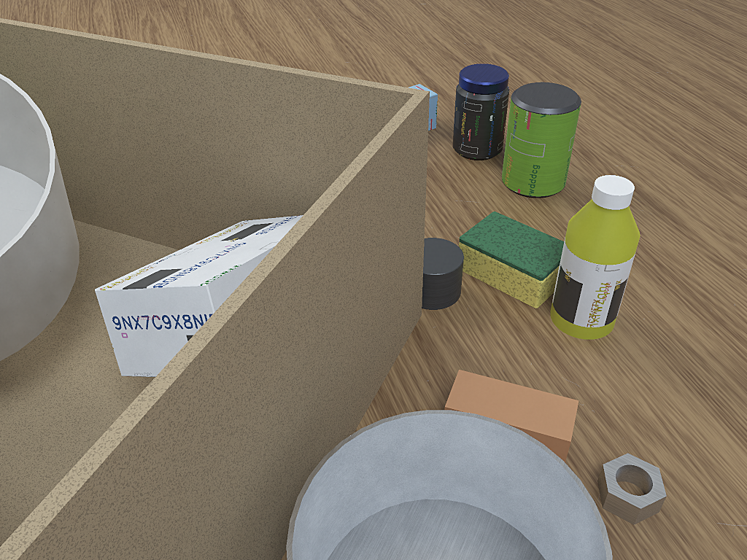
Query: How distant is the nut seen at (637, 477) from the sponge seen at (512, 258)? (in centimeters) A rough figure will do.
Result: 22 centimetres.
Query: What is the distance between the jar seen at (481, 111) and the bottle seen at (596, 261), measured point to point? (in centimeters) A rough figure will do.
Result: 31 centimetres.
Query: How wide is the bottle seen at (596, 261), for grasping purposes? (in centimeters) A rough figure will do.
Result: 6 centimetres.
